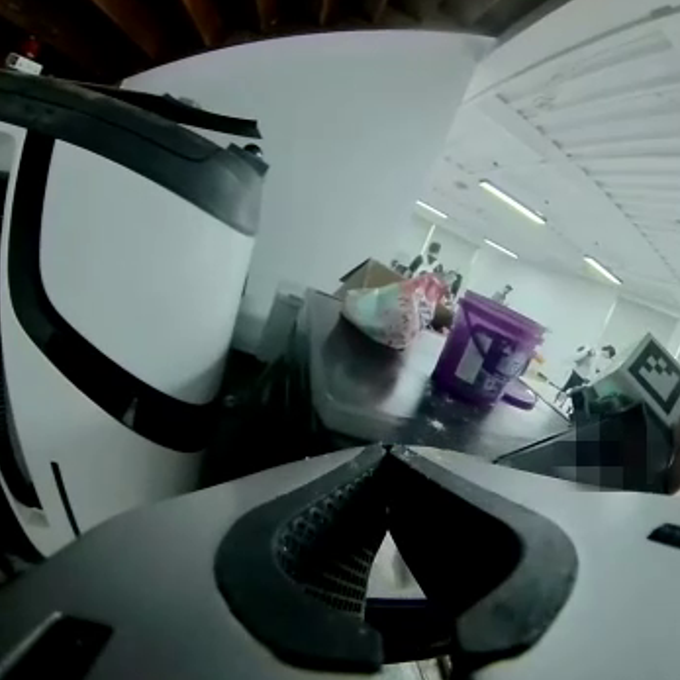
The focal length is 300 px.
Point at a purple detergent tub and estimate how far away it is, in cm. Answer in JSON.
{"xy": [485, 353], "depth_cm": 46.5}
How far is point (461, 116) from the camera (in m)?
2.607
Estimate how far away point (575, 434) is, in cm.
19.3
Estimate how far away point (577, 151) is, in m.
2.330
